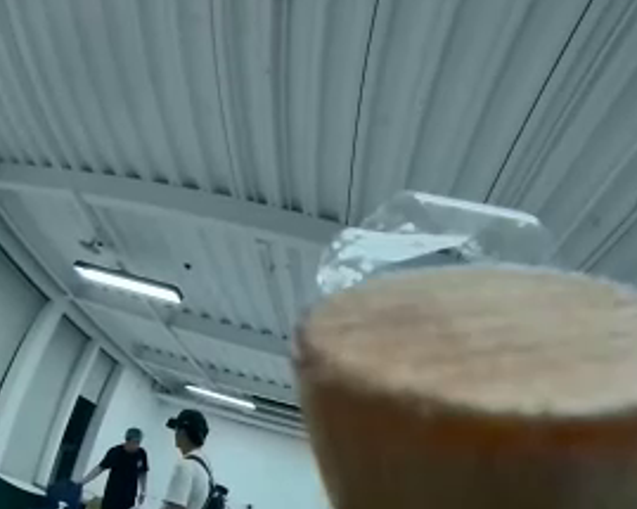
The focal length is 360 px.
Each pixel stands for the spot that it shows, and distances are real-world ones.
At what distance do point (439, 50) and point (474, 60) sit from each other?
0.151 metres

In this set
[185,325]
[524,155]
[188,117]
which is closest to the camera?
[524,155]

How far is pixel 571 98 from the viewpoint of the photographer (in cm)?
132.3

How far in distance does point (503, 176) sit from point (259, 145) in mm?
1340

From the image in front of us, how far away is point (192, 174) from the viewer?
257.5 cm

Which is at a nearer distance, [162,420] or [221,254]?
[221,254]

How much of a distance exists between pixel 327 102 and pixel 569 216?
4.553ft

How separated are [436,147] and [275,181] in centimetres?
99.8

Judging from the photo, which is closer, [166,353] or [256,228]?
[256,228]

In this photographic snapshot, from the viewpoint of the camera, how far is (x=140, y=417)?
605.5 centimetres

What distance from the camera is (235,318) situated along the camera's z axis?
4.072m

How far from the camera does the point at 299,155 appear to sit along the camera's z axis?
2.168 meters

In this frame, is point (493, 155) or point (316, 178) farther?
point (316, 178)

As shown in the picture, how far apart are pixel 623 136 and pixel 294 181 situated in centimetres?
178.2

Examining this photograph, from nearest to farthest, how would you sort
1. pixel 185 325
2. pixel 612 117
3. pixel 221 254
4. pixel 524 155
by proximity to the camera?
1. pixel 612 117
2. pixel 524 155
3. pixel 221 254
4. pixel 185 325

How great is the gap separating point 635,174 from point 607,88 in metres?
0.472

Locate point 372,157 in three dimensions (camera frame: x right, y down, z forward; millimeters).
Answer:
(265, -517, 1985)

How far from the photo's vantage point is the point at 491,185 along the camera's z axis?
1.801m

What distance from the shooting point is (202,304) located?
4018 mm

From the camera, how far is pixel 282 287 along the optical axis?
3.257 metres

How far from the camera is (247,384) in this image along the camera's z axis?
5.392 m

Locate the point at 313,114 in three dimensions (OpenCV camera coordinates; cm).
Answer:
(-4.9, -70.2, 194.1)

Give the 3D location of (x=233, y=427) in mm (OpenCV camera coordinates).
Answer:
(-1627, 2821, 6021)
